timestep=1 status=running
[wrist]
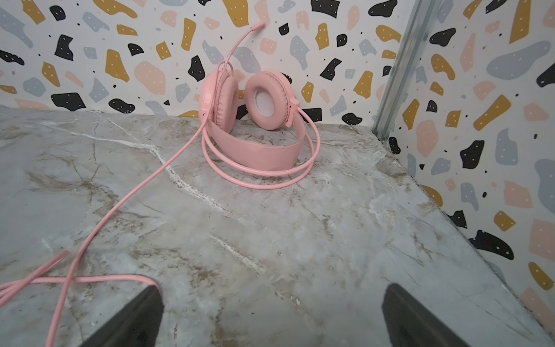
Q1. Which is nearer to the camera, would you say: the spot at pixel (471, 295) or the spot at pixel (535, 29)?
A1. The spot at pixel (471, 295)

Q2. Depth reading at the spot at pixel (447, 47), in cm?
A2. Approximately 38.1 centimetres

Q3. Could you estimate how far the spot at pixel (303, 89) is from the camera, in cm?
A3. Approximately 48.3 centimetres

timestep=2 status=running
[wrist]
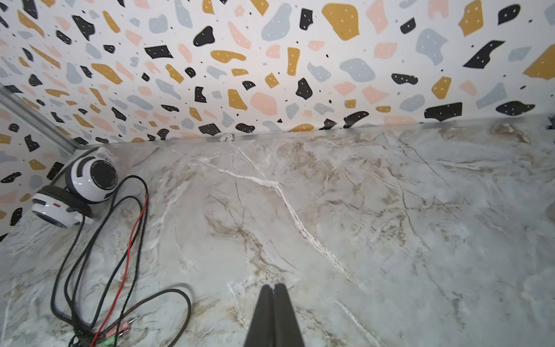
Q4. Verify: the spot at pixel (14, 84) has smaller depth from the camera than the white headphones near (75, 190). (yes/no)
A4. No

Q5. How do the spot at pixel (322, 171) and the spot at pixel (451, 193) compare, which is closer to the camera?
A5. The spot at pixel (451, 193)

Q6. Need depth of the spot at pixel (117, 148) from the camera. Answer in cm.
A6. Approximately 65.1 centimetres

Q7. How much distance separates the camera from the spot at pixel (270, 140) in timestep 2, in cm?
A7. Approximately 49.9 centimetres

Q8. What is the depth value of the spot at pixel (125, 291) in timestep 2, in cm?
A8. Approximately 39.1 centimetres

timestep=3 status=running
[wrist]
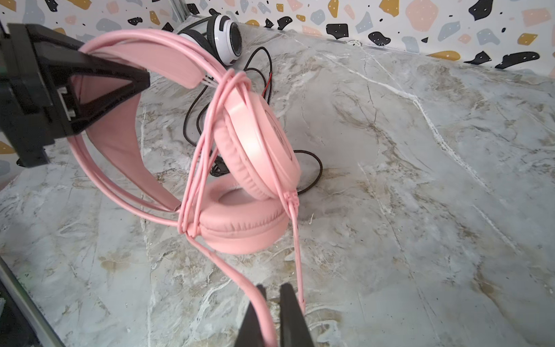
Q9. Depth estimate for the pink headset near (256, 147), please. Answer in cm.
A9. Approximately 18.2 centimetres

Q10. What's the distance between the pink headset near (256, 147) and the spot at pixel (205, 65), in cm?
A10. Approximately 7.3 centimetres

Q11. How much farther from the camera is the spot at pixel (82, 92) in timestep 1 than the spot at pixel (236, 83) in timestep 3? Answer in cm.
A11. 26.7 centimetres

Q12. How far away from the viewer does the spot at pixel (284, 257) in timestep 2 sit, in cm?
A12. Approximately 35.0 centimetres

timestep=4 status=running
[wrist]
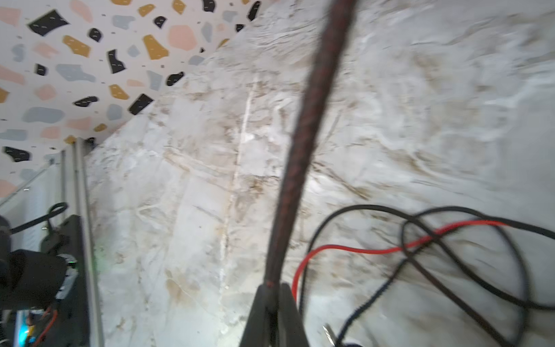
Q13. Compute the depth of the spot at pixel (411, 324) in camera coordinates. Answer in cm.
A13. Approximately 19.3 centimetres

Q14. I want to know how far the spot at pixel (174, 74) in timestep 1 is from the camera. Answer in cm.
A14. Approximately 44.4 centimetres

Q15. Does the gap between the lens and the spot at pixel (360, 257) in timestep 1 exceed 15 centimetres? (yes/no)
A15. Yes

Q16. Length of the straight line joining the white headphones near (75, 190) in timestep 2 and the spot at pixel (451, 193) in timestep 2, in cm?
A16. Approximately 67.9 centimetres

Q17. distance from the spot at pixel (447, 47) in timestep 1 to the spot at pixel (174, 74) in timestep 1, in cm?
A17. Approximately 49.3 centimetres

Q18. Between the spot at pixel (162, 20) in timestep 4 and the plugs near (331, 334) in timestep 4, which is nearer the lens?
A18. The plugs near (331, 334) in timestep 4

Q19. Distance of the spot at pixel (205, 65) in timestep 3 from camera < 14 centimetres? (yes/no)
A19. No

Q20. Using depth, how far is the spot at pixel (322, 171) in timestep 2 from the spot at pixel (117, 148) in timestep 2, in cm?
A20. Approximately 59.6 centimetres

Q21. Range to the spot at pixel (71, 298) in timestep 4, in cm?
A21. Approximately 30.0 centimetres

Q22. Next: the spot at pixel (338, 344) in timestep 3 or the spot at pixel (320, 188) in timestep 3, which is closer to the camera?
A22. The spot at pixel (338, 344) in timestep 3

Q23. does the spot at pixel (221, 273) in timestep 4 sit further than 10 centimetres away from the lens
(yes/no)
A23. Yes

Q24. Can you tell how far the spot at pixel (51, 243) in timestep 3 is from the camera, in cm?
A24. Approximately 40.0 centimetres

